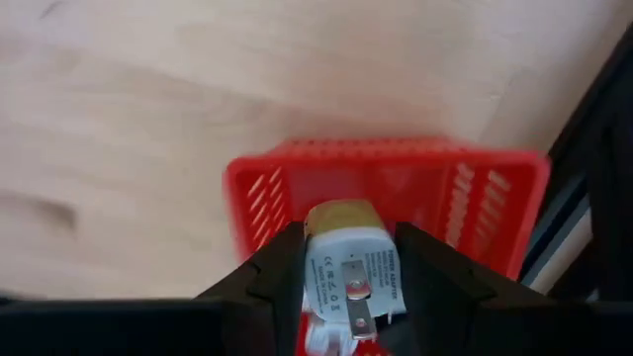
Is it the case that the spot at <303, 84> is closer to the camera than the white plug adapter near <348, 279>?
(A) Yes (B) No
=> (B) No
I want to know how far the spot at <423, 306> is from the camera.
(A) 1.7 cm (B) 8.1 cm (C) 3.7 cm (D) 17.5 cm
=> (B) 8.1 cm
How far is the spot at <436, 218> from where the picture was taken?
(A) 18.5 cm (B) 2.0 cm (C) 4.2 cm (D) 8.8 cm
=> (A) 18.5 cm
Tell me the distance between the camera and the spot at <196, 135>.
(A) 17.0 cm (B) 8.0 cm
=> (A) 17.0 cm
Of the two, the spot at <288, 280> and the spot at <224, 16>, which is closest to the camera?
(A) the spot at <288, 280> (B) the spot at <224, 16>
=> (A) the spot at <288, 280>
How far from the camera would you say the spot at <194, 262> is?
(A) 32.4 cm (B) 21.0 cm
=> (B) 21.0 cm
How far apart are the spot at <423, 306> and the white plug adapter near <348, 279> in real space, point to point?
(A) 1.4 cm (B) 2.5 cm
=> (B) 2.5 cm
